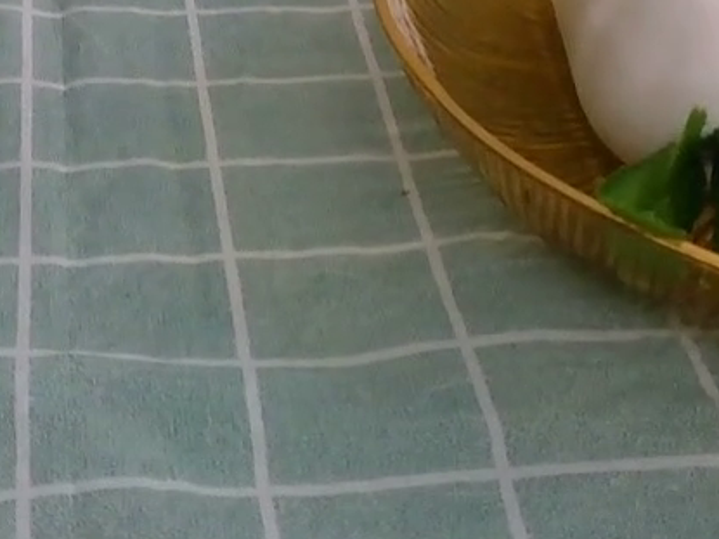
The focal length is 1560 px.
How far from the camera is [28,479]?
29.7cm

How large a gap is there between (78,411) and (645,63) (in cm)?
15.3

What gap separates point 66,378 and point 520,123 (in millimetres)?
149

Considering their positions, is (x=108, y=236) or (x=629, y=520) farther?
(x=108, y=236)

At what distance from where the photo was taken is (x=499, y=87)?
16.56 inches

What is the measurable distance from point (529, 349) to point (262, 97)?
0.118 meters

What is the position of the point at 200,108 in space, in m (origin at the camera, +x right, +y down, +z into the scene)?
(-0.042, -0.042, 0.412)

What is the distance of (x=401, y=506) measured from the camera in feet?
0.985

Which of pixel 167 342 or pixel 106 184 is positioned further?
pixel 106 184

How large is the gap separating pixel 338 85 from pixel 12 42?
0.294 ft

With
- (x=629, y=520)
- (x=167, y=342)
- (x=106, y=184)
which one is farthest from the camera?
(x=106, y=184)

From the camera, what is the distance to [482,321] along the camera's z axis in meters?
0.347

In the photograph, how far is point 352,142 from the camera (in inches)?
15.93

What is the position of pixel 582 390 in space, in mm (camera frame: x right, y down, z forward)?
(46, 25, 330)

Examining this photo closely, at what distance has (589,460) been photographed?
31.4cm

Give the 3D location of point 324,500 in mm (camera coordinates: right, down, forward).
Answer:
(-7, 44, 300)

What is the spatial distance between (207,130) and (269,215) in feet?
0.129

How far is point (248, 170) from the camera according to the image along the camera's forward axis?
0.390 meters

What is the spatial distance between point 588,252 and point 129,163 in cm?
11.7

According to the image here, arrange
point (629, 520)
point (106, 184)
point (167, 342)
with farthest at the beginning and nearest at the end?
point (106, 184) > point (167, 342) > point (629, 520)

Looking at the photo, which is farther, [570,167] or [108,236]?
[570,167]

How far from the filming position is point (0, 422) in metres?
0.309

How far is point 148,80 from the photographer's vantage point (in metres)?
0.420
